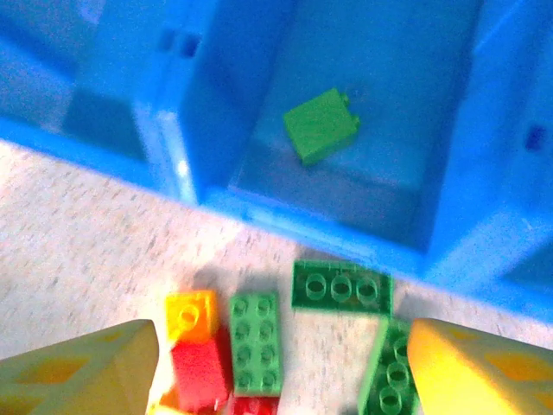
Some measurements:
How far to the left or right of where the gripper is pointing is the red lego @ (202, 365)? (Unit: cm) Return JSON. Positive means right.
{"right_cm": -5.0}
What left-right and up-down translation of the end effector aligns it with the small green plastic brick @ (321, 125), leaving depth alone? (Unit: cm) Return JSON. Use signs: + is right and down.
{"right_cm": 2.6, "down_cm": -2.6}
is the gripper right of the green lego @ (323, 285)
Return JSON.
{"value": false}
